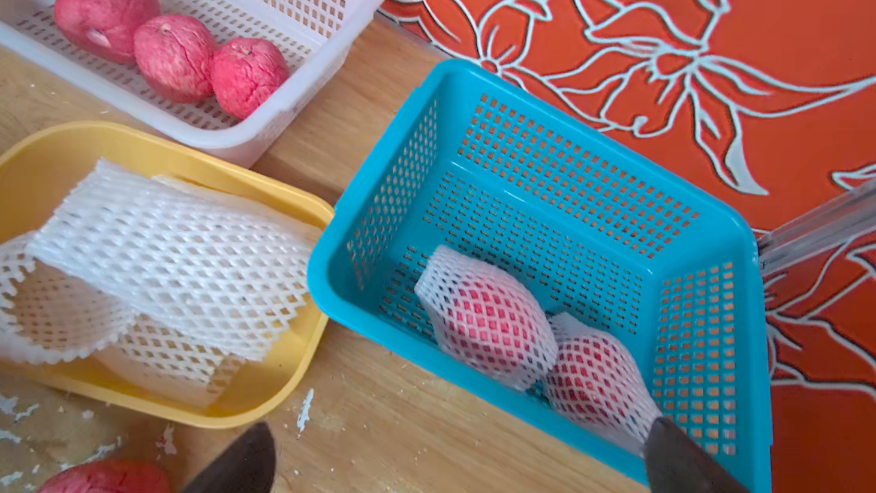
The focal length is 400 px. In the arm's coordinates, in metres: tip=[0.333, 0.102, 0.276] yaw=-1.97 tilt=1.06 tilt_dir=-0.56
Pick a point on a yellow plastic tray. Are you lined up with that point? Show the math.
Yellow plastic tray: at (5, 204)
Going straight down, the gripper lands at: (367, 473)
Offset right in the picture ≈ -0.277 m
Offset up in the picture ≈ 0.146 m
Picture right, in the arm's axes = (cos(yaw), sin(yaw)) = (cos(-1.97), sin(-1.97)) = (-0.389, -0.921)
Picture up, in the arm's axes = (-sin(yaw), cos(yaw)) = (0.921, -0.389)
Move = offset right × picture right + offset up × picture up = -0.277 × (-0.389, -0.921) + 0.146 × (0.921, -0.389) = (0.242, 0.198) m
New position = tip + move = (0.333, 0.102) + (0.242, 0.198) = (0.575, 0.300) m
Length of the move = √(0.242² + 0.198²) = 0.313 m
Lined up (within 0.02 m)? 0.313 ≥ 0.02, so no
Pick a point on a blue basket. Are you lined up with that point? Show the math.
Blue basket: at (484, 174)
Going straight down, the gripper lands at: (367, 473)
Offset right in the picture ≈ 0.093 m
Offset up in the picture ≈ 0.273 m
Picture right, in the arm's axes = (cos(yaw), sin(yaw)) = (cos(-1.97), sin(-1.97)) = (-0.389, -0.921)
Picture up, in the arm's axes = (-sin(yaw), cos(yaw)) = (0.921, -0.389)
Move = offset right × picture right + offset up × picture up = 0.093 × (-0.389, -0.921) + 0.273 × (0.921, -0.389) = (0.215, -0.192) m
New position = tip + move = (0.333, 0.102) + (0.215, -0.192) = (0.548, -0.090) m
Length of the move = √(0.215² + (-0.192)²) = 0.288 m
Lined up (within 0.02 m)? 0.288 ≥ 0.02, so no
